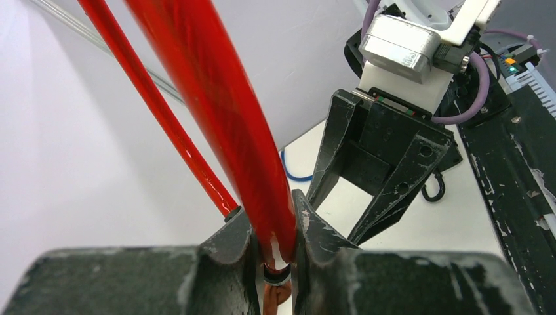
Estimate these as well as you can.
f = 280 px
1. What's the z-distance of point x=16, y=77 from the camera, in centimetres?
74.9 centimetres.
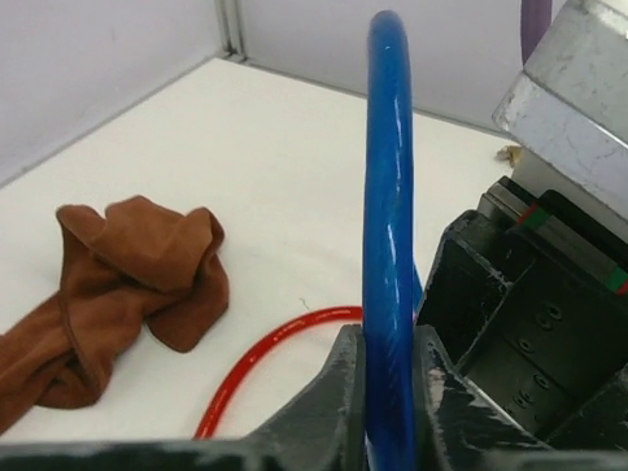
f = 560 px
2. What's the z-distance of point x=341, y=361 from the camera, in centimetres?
11.3 centimetres.
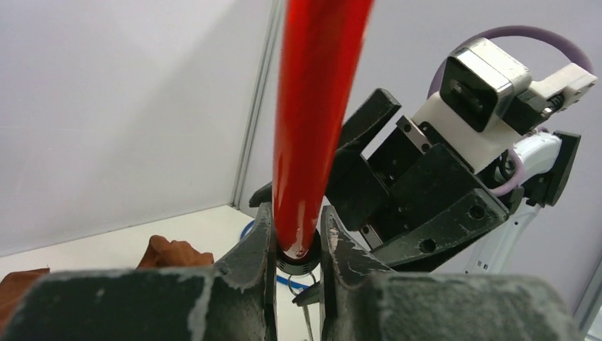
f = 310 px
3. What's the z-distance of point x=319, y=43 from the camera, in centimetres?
5.3 centimetres.
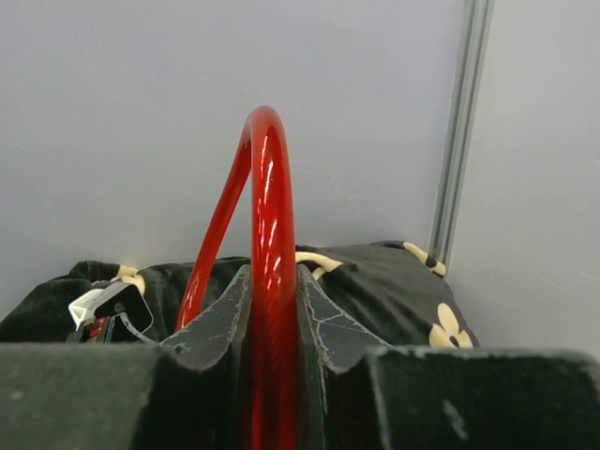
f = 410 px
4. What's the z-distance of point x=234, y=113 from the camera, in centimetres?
57.2 centimetres.
